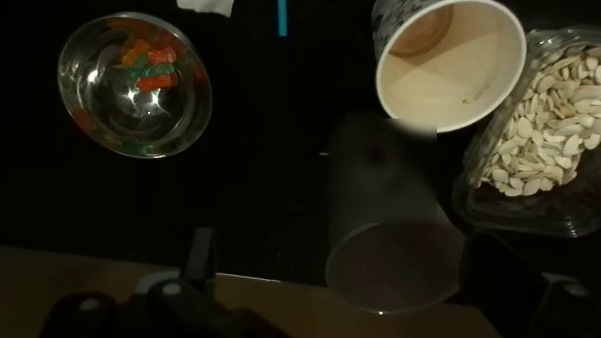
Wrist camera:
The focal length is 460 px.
width of the metal bowl seen at x=135, y=121 in scene ... 0.12 m
camera proximity the metal bowl seen at x=135, y=121 vs the plastic cup seen at x=392, y=267 ... The plastic cup
the paper cup seen at x=462, y=65 depth from viewpoint ... 0.34 m
